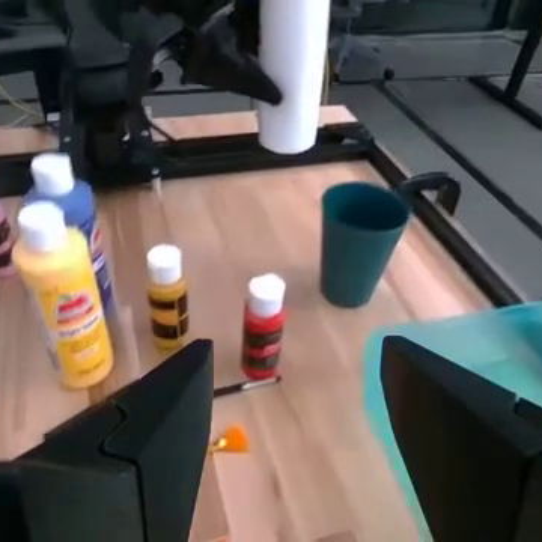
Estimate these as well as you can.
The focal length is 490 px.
### Pulling a string tight with the red bottle at [268, 286] as the anchor and the large yellow bottle at [50, 253] as the far end, which way does it stretch in the image, left or right?
Left

### To wedge a folded napkin into the gap between the red bottle at [268, 286] and the blue bottle at [60, 188], which side of the red bottle at [268, 286] should it go against, from the camera's view: right or left?
Left

### Turning the picture 90 degrees clockwise into portrait, which half would hold the large yellow bottle at [50, 253], the bottom or top?
Top

### Which half of the photo should I crop off to keep the blue bottle at [60, 188], right or left?
Right

